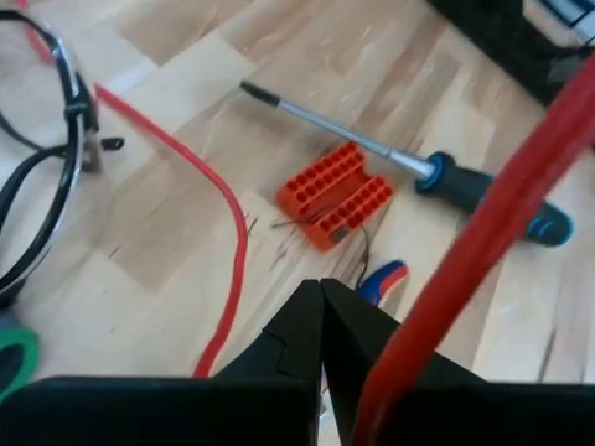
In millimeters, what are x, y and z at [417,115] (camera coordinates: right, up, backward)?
(95, 86, -329)

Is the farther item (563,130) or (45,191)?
(45,191)

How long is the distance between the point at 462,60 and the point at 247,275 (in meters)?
0.316

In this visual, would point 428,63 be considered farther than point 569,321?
Yes

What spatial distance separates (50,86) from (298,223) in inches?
6.04

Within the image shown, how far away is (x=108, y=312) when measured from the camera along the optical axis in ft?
0.575

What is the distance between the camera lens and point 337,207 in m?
0.235

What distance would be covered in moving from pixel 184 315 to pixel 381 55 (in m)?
0.269

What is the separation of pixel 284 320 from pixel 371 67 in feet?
0.971

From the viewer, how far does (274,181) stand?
0.243 m

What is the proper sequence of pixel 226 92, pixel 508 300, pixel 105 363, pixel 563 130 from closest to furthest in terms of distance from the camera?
pixel 563 130, pixel 105 363, pixel 226 92, pixel 508 300

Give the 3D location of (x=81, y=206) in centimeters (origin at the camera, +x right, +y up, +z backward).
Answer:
(-10.5, 0.8, -18.8)

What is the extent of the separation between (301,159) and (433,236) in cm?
10.6

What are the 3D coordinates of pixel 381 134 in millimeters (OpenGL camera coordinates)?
(61, 65, -302)

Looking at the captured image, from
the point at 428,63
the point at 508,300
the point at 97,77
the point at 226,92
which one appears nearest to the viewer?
the point at 97,77

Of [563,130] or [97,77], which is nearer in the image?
[563,130]

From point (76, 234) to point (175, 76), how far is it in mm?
116

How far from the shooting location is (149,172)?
21.0cm

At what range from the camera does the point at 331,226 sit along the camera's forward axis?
9.01 inches

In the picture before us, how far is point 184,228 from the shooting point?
0.676 feet

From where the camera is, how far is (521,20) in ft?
1.353

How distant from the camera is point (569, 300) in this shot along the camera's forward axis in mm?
321

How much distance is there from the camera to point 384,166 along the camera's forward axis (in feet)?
0.946
